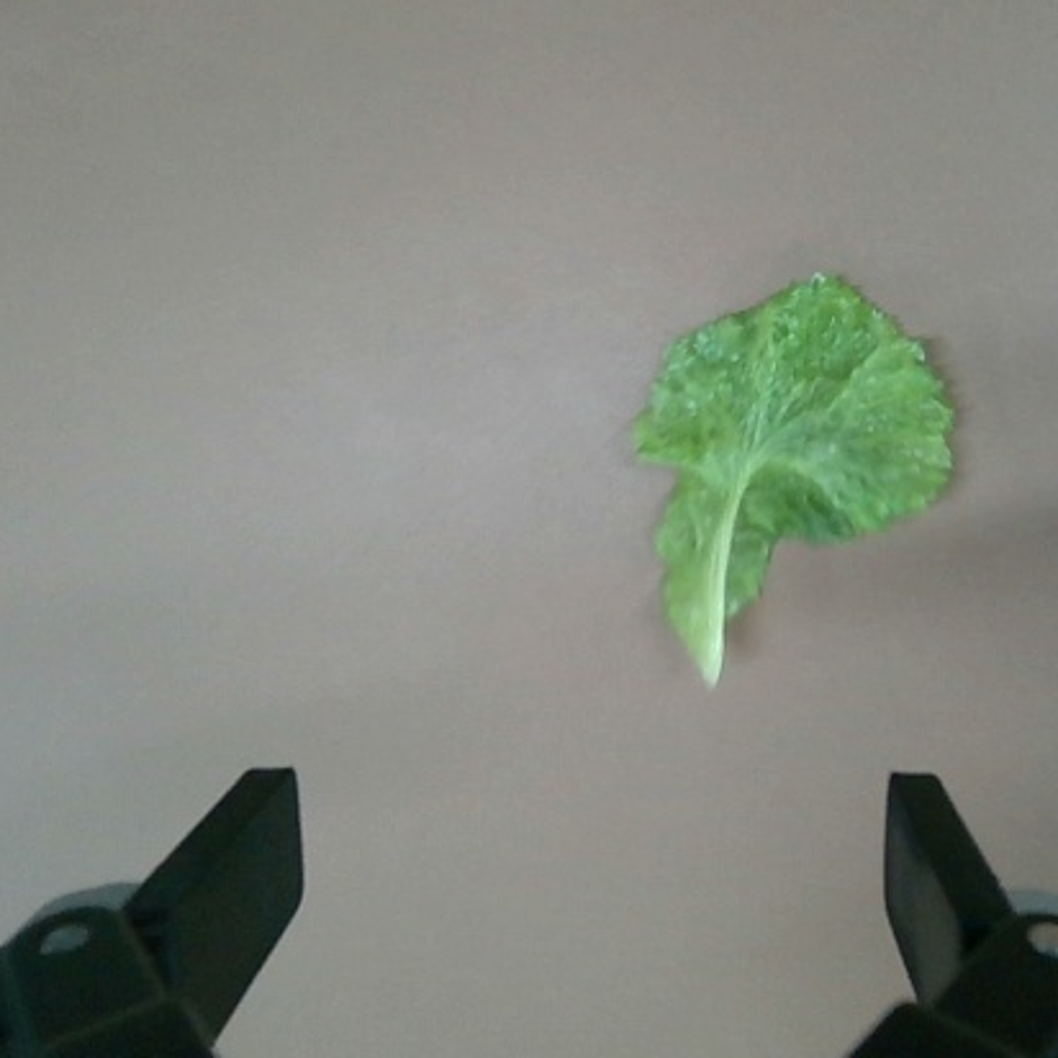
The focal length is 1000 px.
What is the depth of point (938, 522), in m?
0.425
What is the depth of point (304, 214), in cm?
46.0
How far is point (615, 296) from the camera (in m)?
0.440
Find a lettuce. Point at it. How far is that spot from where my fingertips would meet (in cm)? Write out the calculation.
Where the fingertips would meet: at (592, 829), depth ≈ 16.4 cm
Lettuce: at (799, 450), depth ≈ 41.6 cm
Ahead = object depth − fingertip depth = 41.6 − 16.4 = 25.2 cm
Right of the fingertips ≈ 7.1 cm
Down from the fingertips ≈ -6.3 cm
Total distance = √(ahead² + right² + down²) = √(25.2² + 7.1² + (-6.3)²) = 26.9 cm
